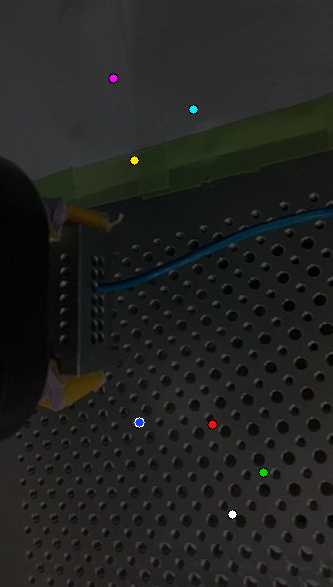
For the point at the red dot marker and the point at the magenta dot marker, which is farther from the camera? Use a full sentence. Ranking the point at the red dot marker and the point at the magenta dot marker by depth, the farther comes out as the point at the magenta dot marker.
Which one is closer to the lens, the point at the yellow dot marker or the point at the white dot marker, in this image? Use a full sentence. When the point at the yellow dot marker and the point at the white dot marker are compared by distance to the camera, the closer is the point at the white dot marker.
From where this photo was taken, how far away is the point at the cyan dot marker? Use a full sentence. By my estimate, the point at the cyan dot marker is 12.9 inches from the camera.
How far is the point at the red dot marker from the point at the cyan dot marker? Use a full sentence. Going straight from the point at the red dot marker to the point at the cyan dot marker covers 9.4 inches.
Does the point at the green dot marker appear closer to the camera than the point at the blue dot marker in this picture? yep
